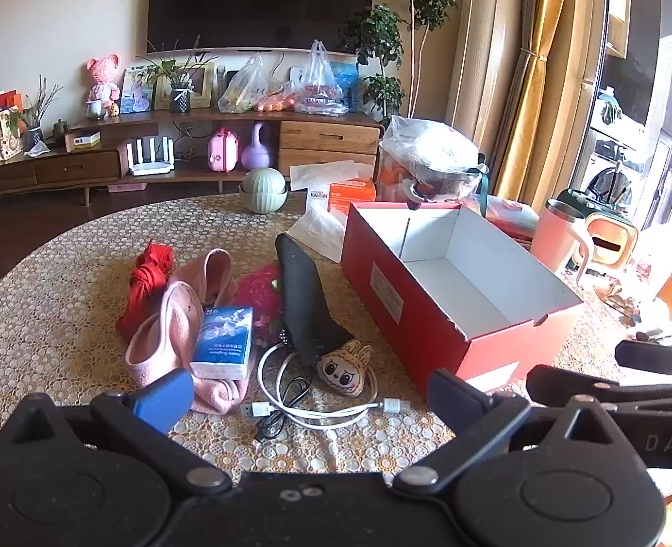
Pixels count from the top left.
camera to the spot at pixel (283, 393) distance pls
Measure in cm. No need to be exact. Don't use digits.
thirty-three centimetres
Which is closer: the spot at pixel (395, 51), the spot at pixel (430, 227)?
the spot at pixel (430, 227)
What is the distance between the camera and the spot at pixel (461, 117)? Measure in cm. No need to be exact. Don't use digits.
one hundred seventy centimetres
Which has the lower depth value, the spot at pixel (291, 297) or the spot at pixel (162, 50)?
the spot at pixel (291, 297)
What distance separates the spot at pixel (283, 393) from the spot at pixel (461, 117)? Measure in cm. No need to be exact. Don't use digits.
one hundred eighty centimetres
